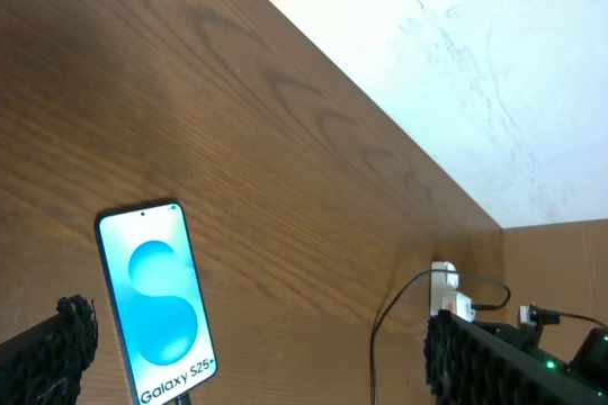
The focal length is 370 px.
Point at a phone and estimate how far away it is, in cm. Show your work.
Position in the image: (141, 231)
Edge pixels: (114, 311), (200, 292)
Apparent size = √((200 - 114)² + (311 - 292)²) = 88 px
Real size ≈ 7.3 cm
Distance from the camera = focal length × real size / apparent size = 370 × 7.3 / 88 = 30.7 cm
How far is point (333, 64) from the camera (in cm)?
53.9
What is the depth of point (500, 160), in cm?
70.2
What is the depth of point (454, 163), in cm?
74.3
